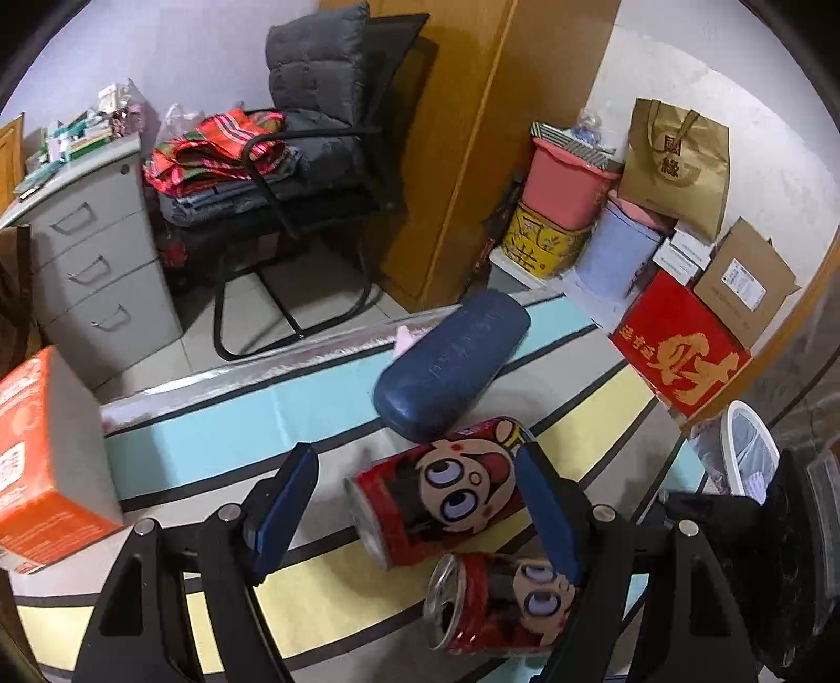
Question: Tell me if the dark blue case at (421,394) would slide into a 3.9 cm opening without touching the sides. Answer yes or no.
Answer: no

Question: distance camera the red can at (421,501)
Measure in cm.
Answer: 11.5 cm

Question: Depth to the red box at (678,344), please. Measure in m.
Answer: 0.698 m

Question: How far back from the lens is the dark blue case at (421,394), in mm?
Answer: 176 mm

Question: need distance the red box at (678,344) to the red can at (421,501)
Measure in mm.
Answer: 955 mm

